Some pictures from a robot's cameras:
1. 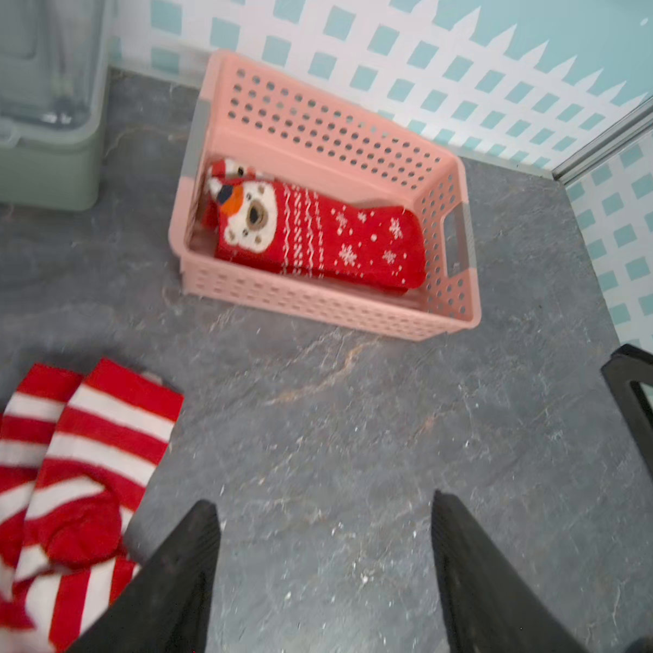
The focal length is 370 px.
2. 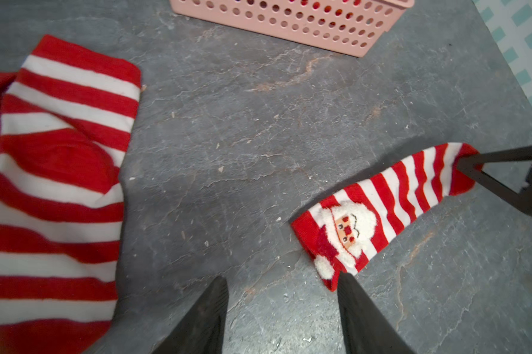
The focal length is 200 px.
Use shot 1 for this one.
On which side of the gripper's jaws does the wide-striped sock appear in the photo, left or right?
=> left
